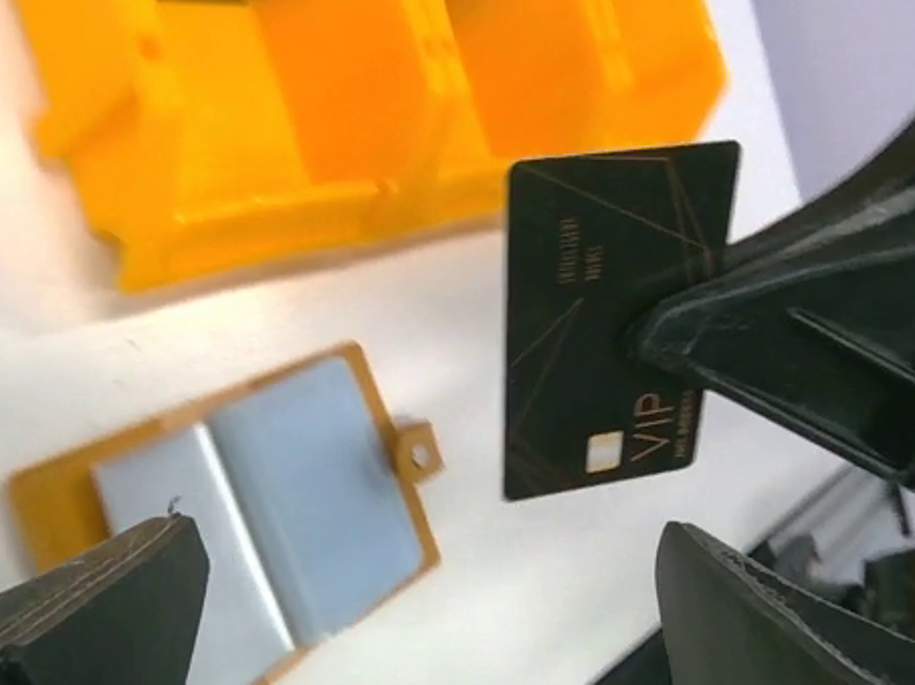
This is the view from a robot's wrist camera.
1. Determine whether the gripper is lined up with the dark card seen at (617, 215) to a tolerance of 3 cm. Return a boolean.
False
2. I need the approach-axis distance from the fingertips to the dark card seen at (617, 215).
Roughly 75 mm.
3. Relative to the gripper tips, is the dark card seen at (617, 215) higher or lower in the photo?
Higher.
